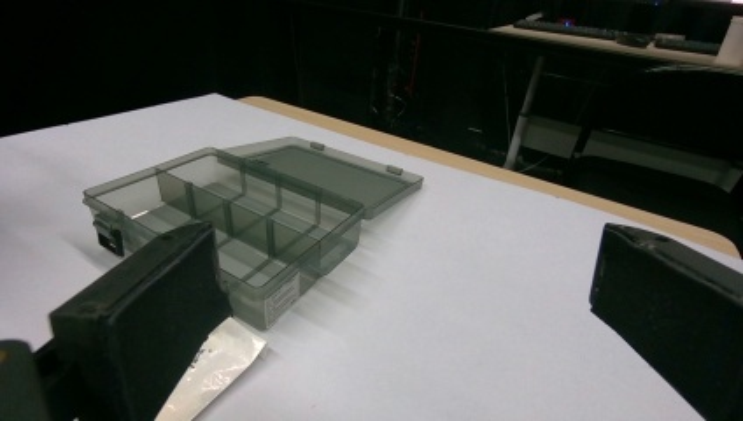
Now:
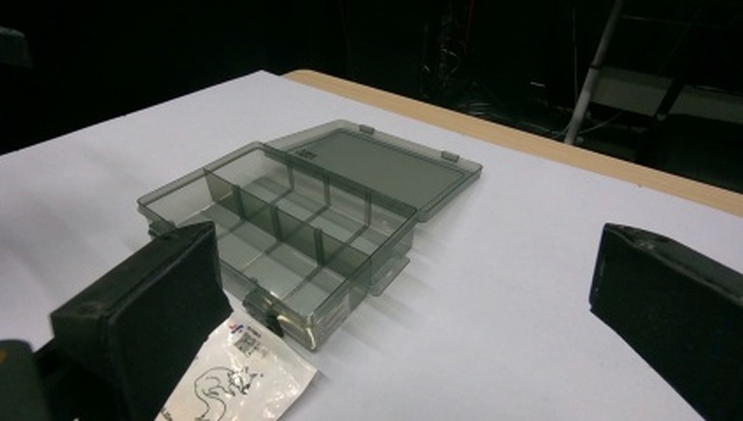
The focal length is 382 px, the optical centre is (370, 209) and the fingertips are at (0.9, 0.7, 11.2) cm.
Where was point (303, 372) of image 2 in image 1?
[251, 346]
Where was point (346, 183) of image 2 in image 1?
[297, 183]
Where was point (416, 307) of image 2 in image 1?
[362, 292]
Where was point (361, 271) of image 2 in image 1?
[311, 253]
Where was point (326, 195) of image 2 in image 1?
[277, 198]
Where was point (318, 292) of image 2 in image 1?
[266, 278]
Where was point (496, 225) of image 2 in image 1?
[435, 226]
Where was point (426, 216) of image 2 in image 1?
[372, 213]
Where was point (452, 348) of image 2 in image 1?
[396, 325]
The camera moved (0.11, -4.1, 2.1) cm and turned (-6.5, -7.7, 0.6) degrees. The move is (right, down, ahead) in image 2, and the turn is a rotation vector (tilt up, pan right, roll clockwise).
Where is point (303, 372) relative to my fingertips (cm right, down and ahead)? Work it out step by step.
Match in image 1: (251, 346)
Lens distortion: small
Without the rotation = (251, 346) rotated by (6.5, 7.7, -0.6) degrees = (309, 296)
Disparity in y = 296 - 372 = -76 px
Pixels from centre = 296 - 209 = 87 px
Depth = (focal length * move down - pixels from centre * move ahead) / disparity = (382 * (-4.1) - 87 * 2.1) / (-76) = (-1566.2 - 182.7) / (-76) = -1748.9 / (-76) = 23.0 cm
Right of the camera = (x - centre x) * depth / focal length = (303 - 370) * 23.0 / 382 = -4.0 cm
Down from the camera = (y - centre y) * depth / focal length = (372 - 209) * 23.0 / 382 = 9.8 cm
Offset = (right, down, depth) - fingertips = (-4.0, 9.8, 23.0) - (0.9, 0.7, 11.2) = (-4.9, 9.1, 11.8) cm
Would closing now pinch that exact spot? no
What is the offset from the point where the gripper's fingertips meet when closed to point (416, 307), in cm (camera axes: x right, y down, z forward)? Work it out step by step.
Match in image 1: (362, 292)
Lens distortion: small
Without the rotation = (362, 292) rotated by (6.5, 7.7, -0.6) degrees = (414, 248)
Disparity in y = 248 - 307 = -59 px
Pixels from centre = 248 - 209 = 39 px
Depth = (focal length * move down - pixels from centre * move ahead) / disparity = (382 * (-4.1) - 39 * 2.1) / (-59) = (-1566.2 - 81.9) / (-59) = -1648.1 / (-59) = 27.9 cm
Right of the camera = (x - centre x) * depth / focal length = (416 - 370) * 27.9 / 382 = 3.4 cm
Down from the camera = (y - centre y) * depth / focal length = (307 - 209) * 27.9 / 382 = 7.2 cm
Offset = (right, down, depth) - fingertips = (3.4, 7.2, 27.9) - (0.9, 0.7, 11.2) = (2.5, 6.5, 16.7) cm
Would closing now pinch that exact spot? no
